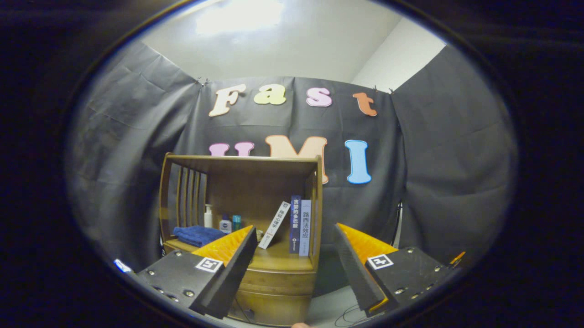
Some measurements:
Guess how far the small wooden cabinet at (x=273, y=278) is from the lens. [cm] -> 31.6 cm.
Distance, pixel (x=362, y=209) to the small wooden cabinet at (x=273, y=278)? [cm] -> 65.3 cm.
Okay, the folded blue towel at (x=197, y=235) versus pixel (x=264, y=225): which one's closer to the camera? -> The folded blue towel at (x=197, y=235).
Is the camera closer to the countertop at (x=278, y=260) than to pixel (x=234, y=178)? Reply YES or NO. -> YES.
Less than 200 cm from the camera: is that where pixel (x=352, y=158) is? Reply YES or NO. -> YES.
